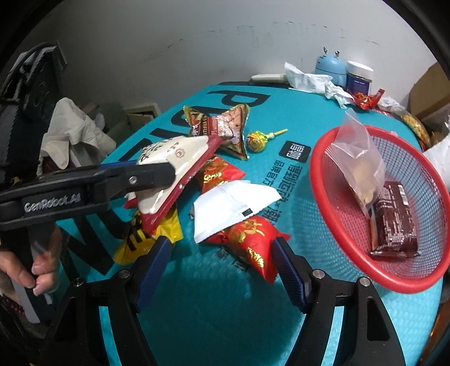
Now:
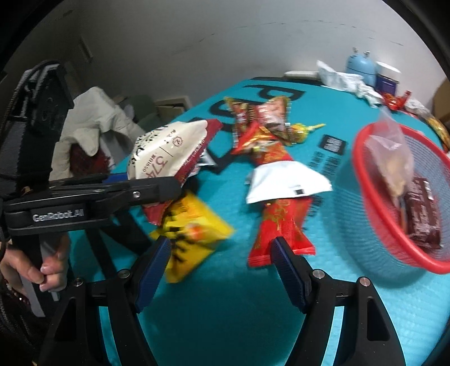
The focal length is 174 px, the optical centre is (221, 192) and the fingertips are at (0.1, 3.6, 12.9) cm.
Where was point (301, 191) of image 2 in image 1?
[249, 211]
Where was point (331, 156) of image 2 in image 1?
[292, 164]
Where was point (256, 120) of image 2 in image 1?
[208, 132]
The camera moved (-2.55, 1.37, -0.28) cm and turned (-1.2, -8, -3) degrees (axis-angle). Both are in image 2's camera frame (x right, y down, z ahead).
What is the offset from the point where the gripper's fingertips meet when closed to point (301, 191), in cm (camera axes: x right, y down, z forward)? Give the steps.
Match in image 1: (249, 211)
Lens distortion: too large to triangulate
Estimated depth ≈ 13.7 cm
Right of the camera ≈ 6.8 cm
Down from the camera ≈ 0.0 cm
Offset = (right, down, depth) - fingertips = (6.8, 0.0, 13.7) - (0.1, 3.6, 12.9) = (6.7, -3.6, 0.8) cm
Would the fingertips close on that exact spot? no
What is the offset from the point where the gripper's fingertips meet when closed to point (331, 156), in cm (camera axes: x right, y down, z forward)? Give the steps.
Match in image 1: (292, 164)
Lens distortion: too large to triangulate
Estimated depth ≈ 18.8 cm
Right of the camera ≈ 14.1 cm
Down from the camera ≈ -4.6 cm
Offset = (right, down, depth) - fingertips = (14.1, -4.6, 18.8) - (0.1, 3.6, 12.9) = (14.0, -8.2, 5.9) cm
Would the fingertips close on that exact spot? no
